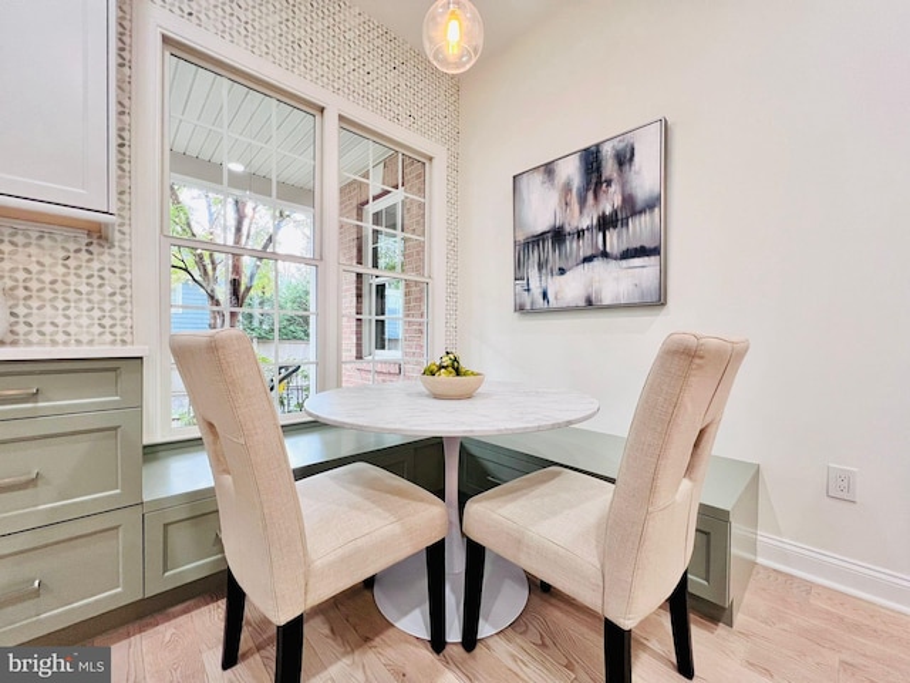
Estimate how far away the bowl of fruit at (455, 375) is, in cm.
147.7
